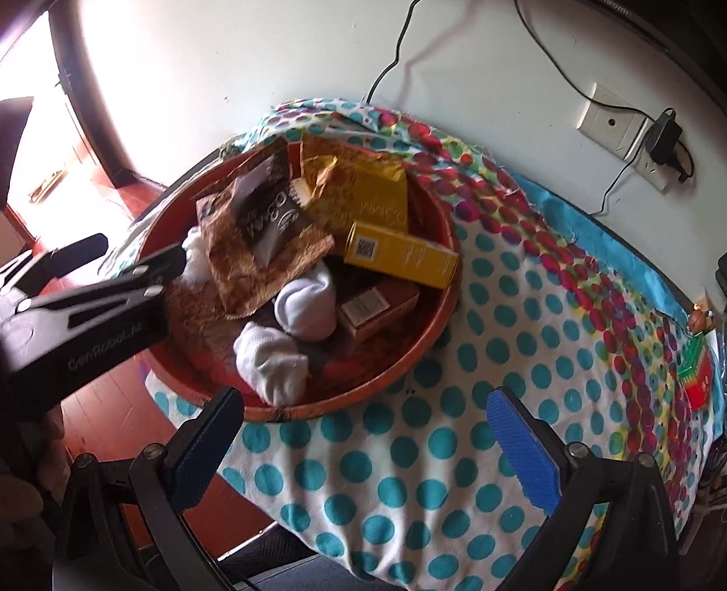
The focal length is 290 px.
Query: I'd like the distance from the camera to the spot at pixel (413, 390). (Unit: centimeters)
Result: 21.9 cm.
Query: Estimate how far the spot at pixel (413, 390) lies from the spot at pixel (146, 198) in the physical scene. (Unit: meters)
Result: Around 1.828 m.
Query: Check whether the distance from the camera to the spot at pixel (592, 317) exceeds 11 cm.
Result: yes
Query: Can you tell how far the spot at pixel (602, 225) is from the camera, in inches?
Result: Roughly 13.3 in from the viewpoint.
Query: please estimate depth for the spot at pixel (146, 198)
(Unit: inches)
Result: I'd say 50.9 in.
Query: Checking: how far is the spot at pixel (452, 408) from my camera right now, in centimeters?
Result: The spot at pixel (452, 408) sits about 21.1 cm away.
